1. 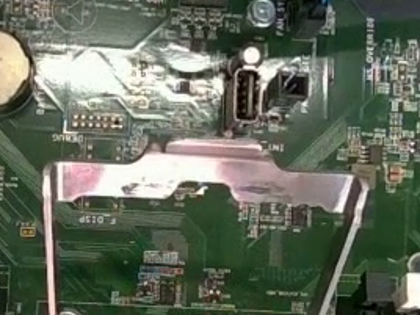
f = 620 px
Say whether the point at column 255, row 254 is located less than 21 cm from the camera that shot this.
yes

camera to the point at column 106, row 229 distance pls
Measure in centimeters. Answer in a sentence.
The camera is separated from the point at column 106, row 229 by 16.1 cm.

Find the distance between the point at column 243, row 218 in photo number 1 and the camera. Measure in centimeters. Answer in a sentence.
The point at column 243, row 218 in photo number 1 lies at roughly 16.8 cm from the camera.

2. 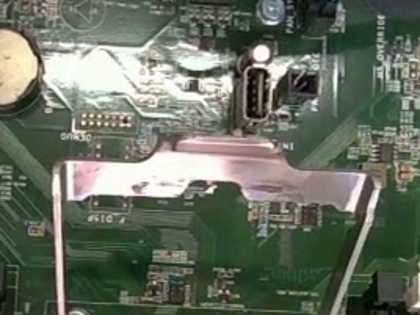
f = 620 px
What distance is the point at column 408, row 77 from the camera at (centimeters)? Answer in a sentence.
From the viewpoint of this photo, the point at column 408, row 77 is 18.2 cm away.

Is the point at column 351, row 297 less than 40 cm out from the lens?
yes

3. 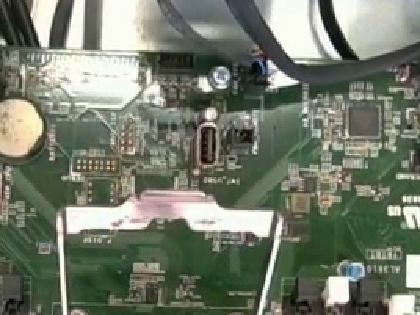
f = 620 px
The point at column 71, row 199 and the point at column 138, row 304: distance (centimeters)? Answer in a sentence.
The point at column 71, row 199 and the point at column 138, row 304 sit about 4.3 cm from each other.

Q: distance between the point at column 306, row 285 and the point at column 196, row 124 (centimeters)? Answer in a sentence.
Measured in 3D, the distance from the point at column 306, row 285 to the point at column 196, row 124 is 6.6 cm.

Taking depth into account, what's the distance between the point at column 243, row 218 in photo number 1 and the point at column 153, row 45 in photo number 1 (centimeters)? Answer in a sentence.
The estimated distance from the point at column 153, row 45 in photo number 1 to the point at column 243, row 218 in photo number 1 is 5.2 cm.

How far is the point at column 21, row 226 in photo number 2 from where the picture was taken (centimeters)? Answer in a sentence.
The distance from the camera to the point at column 21, row 226 in photo number 2 is 15.8 cm.

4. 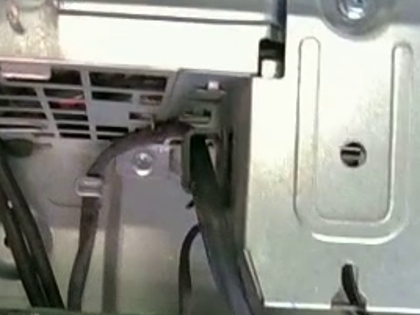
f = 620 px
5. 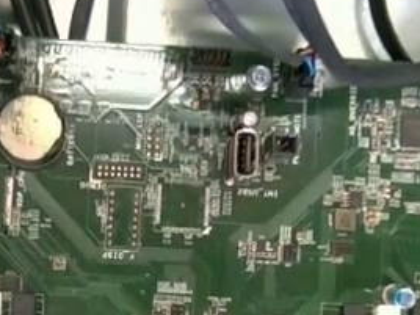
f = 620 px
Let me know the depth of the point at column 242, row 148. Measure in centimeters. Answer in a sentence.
From where the picture was taken, the point at column 242, row 148 is about 19.1 cm away.

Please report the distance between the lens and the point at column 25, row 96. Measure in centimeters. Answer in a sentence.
The point at column 25, row 96 sits 18.8 cm from the camera.

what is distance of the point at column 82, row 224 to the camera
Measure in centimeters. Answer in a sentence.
Along the camera's viewing axis, the point at column 82, row 224 is 19.0 cm out.

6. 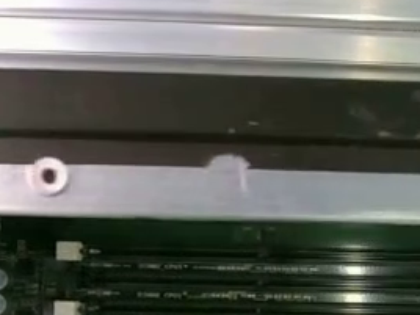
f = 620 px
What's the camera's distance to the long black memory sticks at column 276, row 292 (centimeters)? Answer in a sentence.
Relative to the camera, the long black memory sticks at column 276, row 292 sit at a depth of 23.0 cm.

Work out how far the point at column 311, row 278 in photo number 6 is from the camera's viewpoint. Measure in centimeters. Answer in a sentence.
The camera sees the point at column 311, row 278 in photo number 6 at a depth of 23.3 cm.

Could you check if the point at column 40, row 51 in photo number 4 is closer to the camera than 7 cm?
no

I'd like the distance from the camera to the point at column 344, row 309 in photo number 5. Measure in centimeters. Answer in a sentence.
In camera coordinates, the point at column 344, row 309 in photo number 5 has a depth of 18.2 cm.

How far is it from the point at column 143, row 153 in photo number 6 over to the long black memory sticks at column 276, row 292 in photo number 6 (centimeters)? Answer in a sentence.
The vector from the point at column 143, row 153 in photo number 6 to the long black memory sticks at column 276, row 292 in photo number 6 has a length of 16.1 cm.

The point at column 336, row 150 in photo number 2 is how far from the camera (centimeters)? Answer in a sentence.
The distance between the lens and the point at column 336, row 150 in photo number 2 is 17.5 cm.

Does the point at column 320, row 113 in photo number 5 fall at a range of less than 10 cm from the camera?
no

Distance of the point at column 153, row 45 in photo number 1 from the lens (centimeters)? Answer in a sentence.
Relative to the camera, the point at column 153, row 45 in photo number 1 sits at a depth of 17.3 cm.

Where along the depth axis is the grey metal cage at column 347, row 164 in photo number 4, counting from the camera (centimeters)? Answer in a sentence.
The distance between the camera and the grey metal cage at column 347, row 164 in photo number 4 comes out to 15.0 cm.

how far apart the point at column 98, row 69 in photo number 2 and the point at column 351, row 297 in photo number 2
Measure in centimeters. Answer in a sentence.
In the real scene, the point at column 98, row 69 in photo number 2 and the point at column 351, row 297 in photo number 2 are separated by 9.1 cm, point to point.

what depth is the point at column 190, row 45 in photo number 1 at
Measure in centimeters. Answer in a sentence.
In camera coordinates, the point at column 190, row 45 in photo number 1 has a depth of 17.4 cm.

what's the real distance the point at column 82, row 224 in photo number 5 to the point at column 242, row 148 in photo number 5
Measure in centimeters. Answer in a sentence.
The point at column 82, row 224 in photo number 5 and the point at column 242, row 148 in photo number 5 sit about 5.4 cm from each other.

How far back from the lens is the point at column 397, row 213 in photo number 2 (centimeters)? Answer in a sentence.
Relative to the camera, the point at column 397, row 213 in photo number 2 sits at a depth of 17.4 cm.

